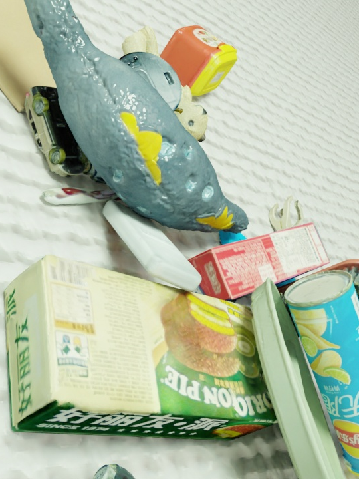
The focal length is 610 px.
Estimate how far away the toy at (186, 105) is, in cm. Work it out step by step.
Endpoints: (133, 33), (203, 141)
Physical size ~ 15.8 cm
Apparent size = sqrt((203 - 133)**2 + (141 - 33)**2) = 129 px
Distance = focal length * physical size / apparent size = 610 * 15.8 / 129 = 74.7 cm
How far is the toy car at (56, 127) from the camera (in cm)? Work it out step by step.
Endpoints: (32, 86), (73, 175)
Physical size ~ 9.4 cm
Apparent size = sqrt((73 - 32)**2 + (175 - 86)**2) = 98 px
Distance = focal length * physical size / apparent size = 610 * 9.4 / 98 = 58.5 cm
